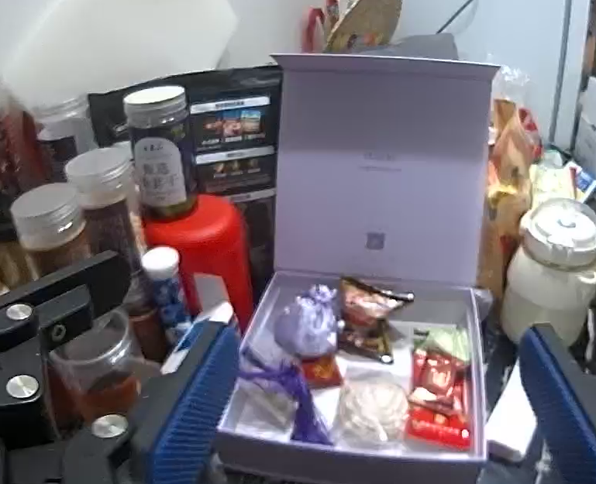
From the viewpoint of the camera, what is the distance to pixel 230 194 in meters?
0.523

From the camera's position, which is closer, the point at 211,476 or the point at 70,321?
the point at 70,321

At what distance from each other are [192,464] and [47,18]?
512 millimetres

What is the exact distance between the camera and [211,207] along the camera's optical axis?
47.2cm

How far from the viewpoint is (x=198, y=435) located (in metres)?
0.100

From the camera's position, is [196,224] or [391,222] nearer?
[196,224]

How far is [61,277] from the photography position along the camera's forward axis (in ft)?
0.406

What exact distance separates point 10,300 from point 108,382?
0.295 m

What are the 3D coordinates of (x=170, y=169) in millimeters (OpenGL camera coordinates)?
(-118, 64, -425)

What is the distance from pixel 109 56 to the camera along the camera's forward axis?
50.8 centimetres

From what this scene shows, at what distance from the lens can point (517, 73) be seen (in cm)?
73.4

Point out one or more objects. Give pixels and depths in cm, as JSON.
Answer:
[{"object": "cream pot", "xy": [556, 283], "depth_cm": 40.8}, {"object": "lilac box", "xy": [359, 461], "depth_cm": 33.8}, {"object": "round cream pouch", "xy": [370, 411], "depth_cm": 40.1}, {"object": "purple sachet", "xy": [304, 330], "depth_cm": 44.1}]

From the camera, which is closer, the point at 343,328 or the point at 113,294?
the point at 113,294

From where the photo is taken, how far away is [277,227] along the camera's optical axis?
52.7 centimetres

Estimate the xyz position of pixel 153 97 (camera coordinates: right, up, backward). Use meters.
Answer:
(-0.133, 0.126, -0.403)

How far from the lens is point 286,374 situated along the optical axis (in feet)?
1.368

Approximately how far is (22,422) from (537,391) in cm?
11.9

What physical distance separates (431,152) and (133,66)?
37.5 cm
